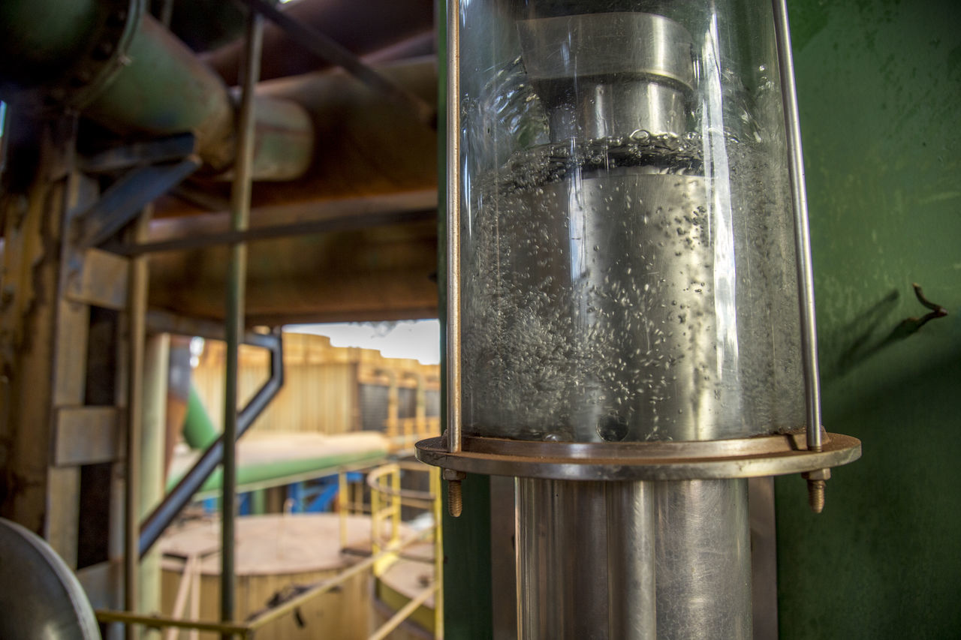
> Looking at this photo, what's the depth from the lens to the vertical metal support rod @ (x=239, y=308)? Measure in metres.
2.33 m
